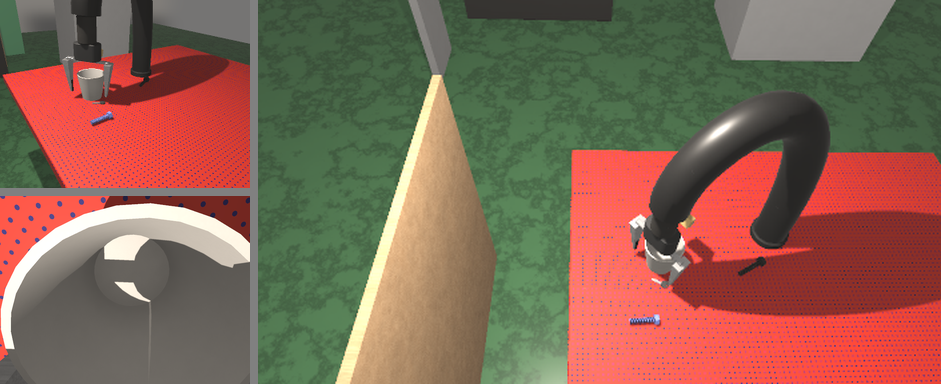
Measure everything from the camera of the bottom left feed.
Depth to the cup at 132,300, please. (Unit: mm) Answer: around 138 millimeters
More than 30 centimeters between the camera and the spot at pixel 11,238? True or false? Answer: false
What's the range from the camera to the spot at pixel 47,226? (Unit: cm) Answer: around 11.8 centimeters
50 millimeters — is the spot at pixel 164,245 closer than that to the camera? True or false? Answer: false
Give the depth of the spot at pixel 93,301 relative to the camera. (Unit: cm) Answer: around 12.0 centimeters
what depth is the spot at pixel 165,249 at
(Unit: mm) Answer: around 110 millimeters
